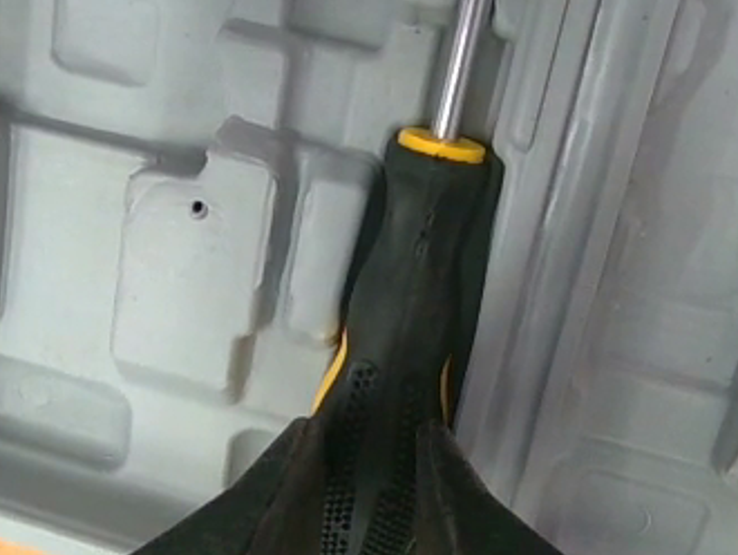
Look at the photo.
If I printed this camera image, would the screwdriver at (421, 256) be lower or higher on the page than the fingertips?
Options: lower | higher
higher
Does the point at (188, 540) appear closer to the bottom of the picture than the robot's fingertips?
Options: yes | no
yes
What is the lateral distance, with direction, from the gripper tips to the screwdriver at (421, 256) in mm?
9 millimetres to the right
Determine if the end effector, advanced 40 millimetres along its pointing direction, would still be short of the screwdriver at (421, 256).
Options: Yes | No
No
